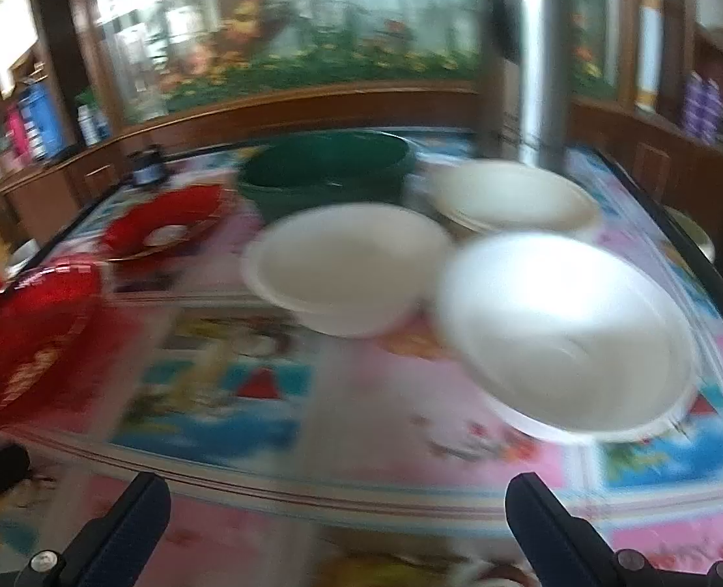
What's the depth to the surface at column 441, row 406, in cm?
22.6 centimeters
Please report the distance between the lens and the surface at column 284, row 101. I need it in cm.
119.4 centimeters
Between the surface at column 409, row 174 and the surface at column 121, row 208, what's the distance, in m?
0.441 meters
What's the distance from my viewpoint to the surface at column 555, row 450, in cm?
19.6 centimeters
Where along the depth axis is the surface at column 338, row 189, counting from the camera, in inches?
13.1 inches
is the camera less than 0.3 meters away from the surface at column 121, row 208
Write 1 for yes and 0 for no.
0
